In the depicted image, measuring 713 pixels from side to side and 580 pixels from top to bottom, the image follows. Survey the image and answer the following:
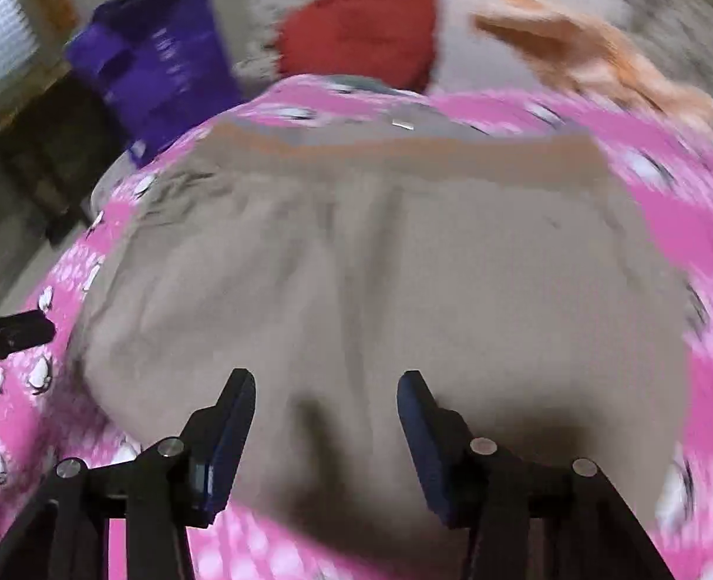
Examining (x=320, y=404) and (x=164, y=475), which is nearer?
(x=164, y=475)

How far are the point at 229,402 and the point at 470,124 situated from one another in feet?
1.17

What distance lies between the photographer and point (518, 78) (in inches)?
20.23

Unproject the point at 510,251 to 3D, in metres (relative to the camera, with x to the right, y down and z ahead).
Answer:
(0.094, -0.023, 0.206)

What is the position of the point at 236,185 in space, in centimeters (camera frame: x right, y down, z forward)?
(-10.3, -9.1, 29.2)

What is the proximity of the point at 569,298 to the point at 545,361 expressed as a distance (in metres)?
0.04

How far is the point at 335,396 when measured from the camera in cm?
18.3

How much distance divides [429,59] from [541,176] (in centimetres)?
56.4

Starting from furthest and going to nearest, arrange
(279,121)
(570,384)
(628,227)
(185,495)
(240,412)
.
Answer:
(279,121), (628,227), (570,384), (240,412), (185,495)

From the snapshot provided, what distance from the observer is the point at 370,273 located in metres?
0.22

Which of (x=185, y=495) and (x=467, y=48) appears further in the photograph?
(x=467, y=48)

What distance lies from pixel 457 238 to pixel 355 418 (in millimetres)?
122

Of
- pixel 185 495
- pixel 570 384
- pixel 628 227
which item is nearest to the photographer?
pixel 185 495

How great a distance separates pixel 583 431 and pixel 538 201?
148 mm

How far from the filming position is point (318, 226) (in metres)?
0.24

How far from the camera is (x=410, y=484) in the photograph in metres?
0.15

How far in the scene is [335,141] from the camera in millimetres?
294

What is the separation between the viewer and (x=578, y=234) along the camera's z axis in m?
0.20

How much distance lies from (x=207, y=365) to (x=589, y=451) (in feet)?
0.73

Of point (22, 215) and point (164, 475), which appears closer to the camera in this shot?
point (164, 475)

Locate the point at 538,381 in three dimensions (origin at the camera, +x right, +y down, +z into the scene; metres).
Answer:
(0.093, 0.046, 0.163)

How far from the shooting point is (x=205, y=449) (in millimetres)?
72

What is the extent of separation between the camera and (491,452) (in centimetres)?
7.4
